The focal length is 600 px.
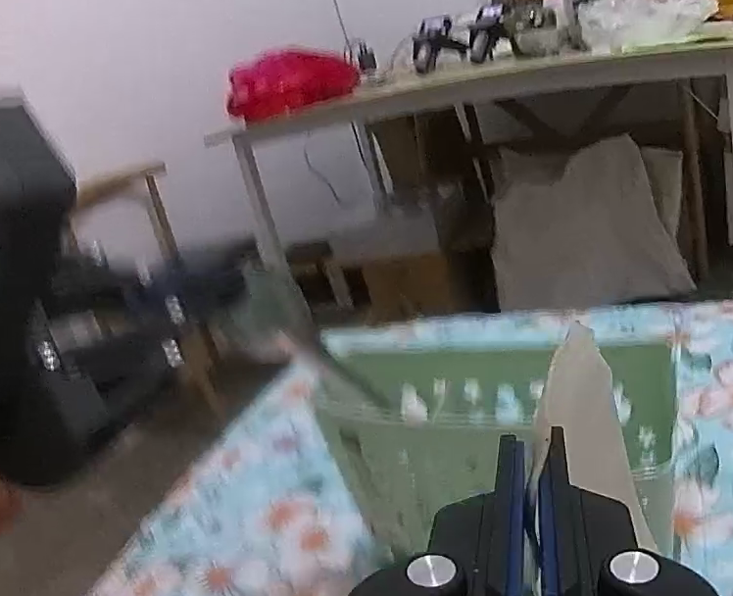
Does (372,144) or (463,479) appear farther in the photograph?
(372,144)

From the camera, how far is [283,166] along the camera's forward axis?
211.1 cm

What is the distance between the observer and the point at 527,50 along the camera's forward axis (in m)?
1.198

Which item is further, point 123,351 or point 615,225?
point 615,225

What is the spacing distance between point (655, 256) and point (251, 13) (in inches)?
67.22

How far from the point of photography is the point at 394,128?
1.950 m

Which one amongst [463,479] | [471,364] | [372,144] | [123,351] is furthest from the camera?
[372,144]

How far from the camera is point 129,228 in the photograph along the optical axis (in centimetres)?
174.4

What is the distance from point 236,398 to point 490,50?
117.6 centimetres

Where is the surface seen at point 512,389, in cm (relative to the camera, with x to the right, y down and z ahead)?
(7.6, 4.8, 30.8)

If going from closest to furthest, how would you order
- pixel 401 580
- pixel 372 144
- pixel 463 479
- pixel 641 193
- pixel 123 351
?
pixel 401 580 → pixel 123 351 → pixel 463 479 → pixel 641 193 → pixel 372 144

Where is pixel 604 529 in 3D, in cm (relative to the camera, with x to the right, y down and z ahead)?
(3.5, 3.6, 8.3)

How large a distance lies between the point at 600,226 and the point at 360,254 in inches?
24.90

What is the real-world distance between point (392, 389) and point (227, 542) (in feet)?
0.674

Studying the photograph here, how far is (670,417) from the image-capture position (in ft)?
0.843

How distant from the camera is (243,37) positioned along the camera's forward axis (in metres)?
2.098

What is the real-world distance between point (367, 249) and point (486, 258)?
31.9 cm

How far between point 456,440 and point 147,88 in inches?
72.39

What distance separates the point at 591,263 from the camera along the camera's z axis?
151.7 centimetres

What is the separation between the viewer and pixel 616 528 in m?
0.083

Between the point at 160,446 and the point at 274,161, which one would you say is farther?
the point at 274,161

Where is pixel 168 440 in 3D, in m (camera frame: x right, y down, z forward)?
(-0.581, 0.391, 1.629)

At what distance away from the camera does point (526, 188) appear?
147.1 centimetres
